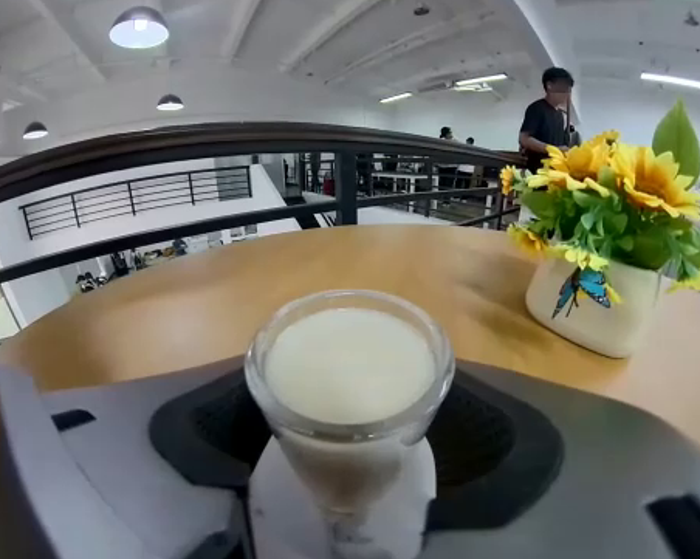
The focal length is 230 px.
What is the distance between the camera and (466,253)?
34.6 centimetres

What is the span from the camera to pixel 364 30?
277.0cm

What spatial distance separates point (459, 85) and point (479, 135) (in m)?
1.234

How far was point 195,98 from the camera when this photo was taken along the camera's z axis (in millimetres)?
3832

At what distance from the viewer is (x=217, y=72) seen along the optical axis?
3.694 m

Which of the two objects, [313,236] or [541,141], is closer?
[313,236]

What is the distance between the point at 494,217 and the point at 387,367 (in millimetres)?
1671

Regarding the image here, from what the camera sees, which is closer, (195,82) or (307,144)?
(307,144)

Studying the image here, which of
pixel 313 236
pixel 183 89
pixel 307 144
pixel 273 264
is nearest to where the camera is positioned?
pixel 273 264

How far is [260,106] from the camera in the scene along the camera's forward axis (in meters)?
4.670

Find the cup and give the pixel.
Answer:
[347,390]

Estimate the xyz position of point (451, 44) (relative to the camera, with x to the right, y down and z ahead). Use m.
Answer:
(1.860, -4.154, 2.752)

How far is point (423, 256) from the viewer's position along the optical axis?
0.340 meters

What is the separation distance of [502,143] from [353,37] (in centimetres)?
390.1

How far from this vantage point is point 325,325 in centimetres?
8.5

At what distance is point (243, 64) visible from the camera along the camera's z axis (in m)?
3.868

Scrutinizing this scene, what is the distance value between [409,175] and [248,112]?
14.459ft

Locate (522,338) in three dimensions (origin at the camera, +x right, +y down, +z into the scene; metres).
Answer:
(0.147, 0.054, 0.175)
